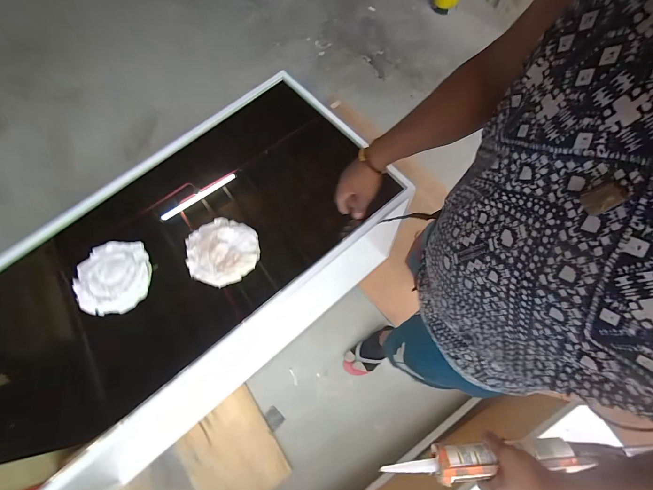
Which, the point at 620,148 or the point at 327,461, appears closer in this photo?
the point at 620,148

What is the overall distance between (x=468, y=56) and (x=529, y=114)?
2.116 m

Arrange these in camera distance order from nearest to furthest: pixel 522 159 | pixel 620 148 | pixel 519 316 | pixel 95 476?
pixel 620 148 → pixel 522 159 → pixel 519 316 → pixel 95 476

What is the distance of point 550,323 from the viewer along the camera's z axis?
0.247 metres

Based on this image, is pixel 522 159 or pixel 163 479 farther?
pixel 163 479

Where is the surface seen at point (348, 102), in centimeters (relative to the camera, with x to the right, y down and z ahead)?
(13.0, -84.9, 177.9)

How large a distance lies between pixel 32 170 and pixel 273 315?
1650mm

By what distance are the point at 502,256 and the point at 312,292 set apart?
3.501ft

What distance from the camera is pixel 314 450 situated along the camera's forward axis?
3.710ft

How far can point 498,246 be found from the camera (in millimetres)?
287

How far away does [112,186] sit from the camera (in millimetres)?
909

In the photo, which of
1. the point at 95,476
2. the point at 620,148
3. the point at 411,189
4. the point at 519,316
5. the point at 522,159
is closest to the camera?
the point at 620,148

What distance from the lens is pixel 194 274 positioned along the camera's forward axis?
0.754 metres

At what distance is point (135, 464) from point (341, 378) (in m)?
0.821

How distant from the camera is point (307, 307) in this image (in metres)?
1.300

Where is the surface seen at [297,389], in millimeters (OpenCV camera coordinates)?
(-120, 586, 1217)

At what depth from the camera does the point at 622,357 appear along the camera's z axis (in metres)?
0.202

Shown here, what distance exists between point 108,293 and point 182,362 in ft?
5.213

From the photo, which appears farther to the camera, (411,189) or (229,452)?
(229,452)

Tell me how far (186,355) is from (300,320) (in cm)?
128.7

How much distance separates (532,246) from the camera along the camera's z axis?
249 millimetres

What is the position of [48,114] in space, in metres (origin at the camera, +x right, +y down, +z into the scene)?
(-1.652, -0.772, 1.777)

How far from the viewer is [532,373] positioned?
0.303 meters
